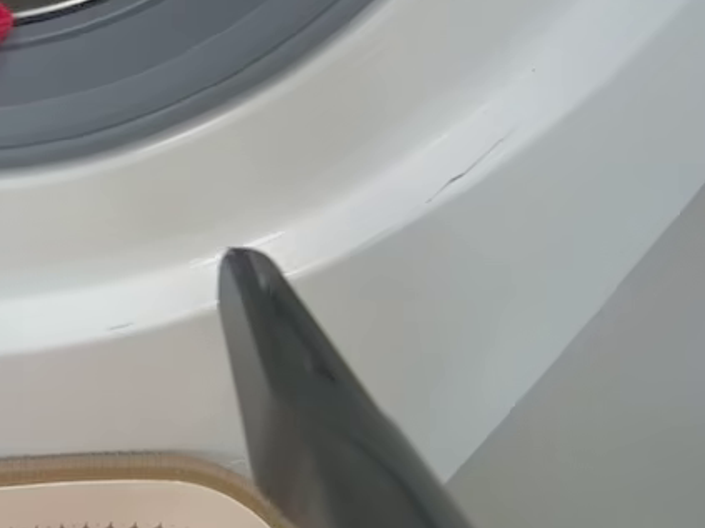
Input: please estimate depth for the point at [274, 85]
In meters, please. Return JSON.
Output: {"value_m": 0.270}
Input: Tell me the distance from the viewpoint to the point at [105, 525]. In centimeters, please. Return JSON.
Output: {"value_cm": 39.8}
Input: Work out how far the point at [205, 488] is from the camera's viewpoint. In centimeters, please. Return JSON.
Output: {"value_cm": 39.0}
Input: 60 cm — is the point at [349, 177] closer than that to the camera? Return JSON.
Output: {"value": true}
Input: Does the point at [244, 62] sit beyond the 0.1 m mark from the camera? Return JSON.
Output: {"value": true}
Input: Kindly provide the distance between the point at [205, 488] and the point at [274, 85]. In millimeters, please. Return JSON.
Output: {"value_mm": 209}
